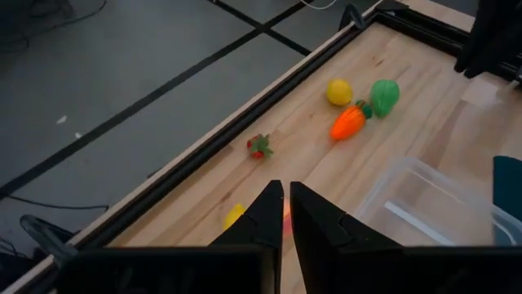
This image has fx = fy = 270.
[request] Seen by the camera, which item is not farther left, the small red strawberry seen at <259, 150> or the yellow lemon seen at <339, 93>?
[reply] the yellow lemon
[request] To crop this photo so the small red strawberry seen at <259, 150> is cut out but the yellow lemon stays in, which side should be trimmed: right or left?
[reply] left
